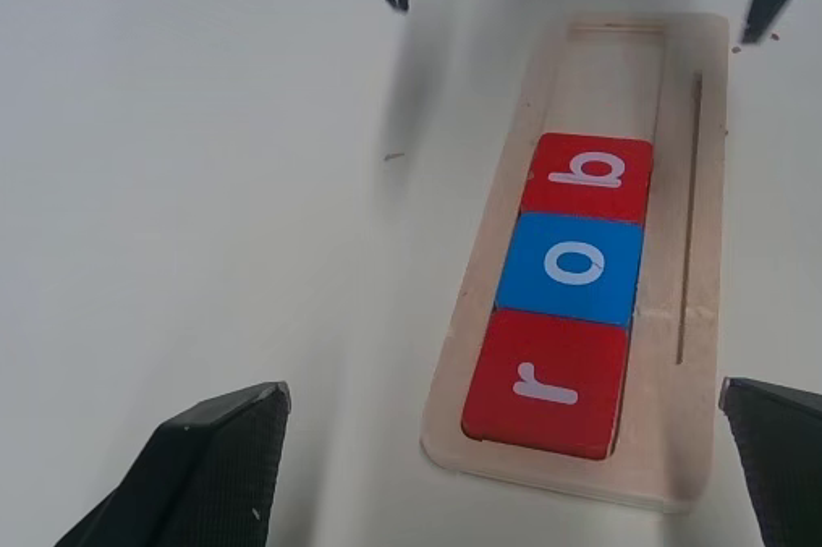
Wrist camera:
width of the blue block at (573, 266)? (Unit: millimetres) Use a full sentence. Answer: Side to side, the width of the blue block at (573, 266) is about 28 millimetres.
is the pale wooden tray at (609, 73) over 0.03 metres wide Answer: yes
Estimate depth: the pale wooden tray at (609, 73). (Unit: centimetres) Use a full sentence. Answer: The depth of the pale wooden tray at (609, 73) is 18.7 centimetres.
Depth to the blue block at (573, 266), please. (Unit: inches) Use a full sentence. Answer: The blue block at (573, 266) appears at a camera distance of 5.4 inches.
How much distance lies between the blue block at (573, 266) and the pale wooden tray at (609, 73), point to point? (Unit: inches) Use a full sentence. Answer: The straight-line distance between the blue block at (573, 266) and the pale wooden tray at (609, 73) is 3.3 inches.
